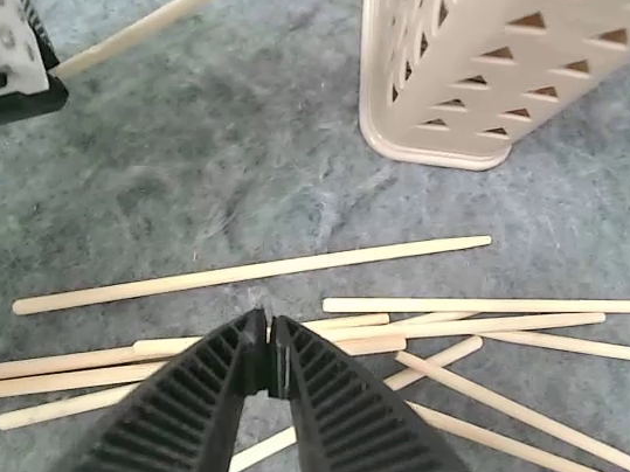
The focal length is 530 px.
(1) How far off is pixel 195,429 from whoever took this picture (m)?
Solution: 0.092 meters
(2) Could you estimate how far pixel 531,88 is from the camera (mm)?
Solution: 182 millimeters
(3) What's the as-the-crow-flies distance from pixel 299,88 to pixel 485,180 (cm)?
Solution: 9.4 centimeters
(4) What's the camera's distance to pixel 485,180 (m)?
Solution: 0.245 meters
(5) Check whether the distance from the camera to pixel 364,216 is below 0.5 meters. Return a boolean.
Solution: true
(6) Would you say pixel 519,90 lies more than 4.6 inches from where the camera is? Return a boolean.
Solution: true
